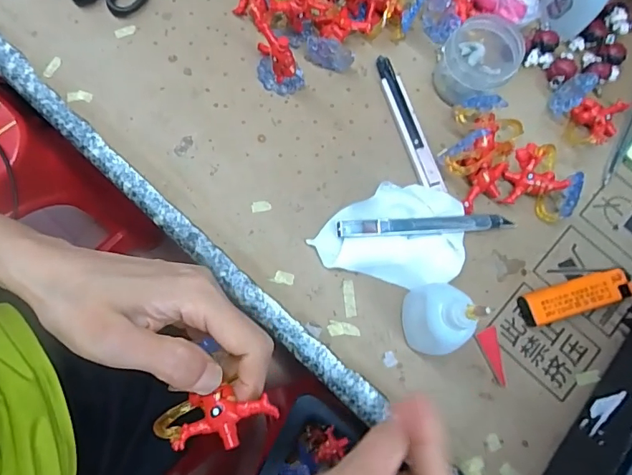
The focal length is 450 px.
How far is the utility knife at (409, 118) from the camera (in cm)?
35.2
